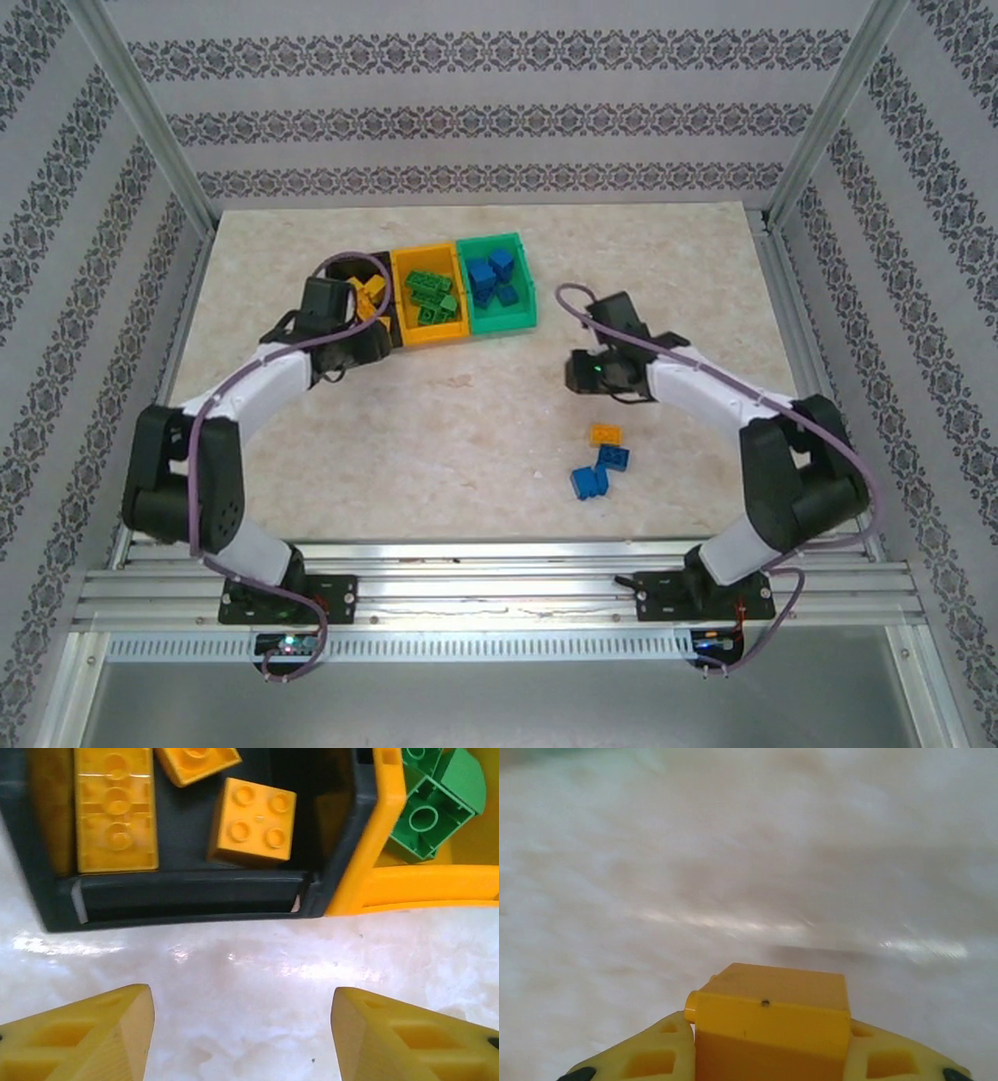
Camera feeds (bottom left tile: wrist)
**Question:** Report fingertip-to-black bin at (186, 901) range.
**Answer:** 5.6 cm

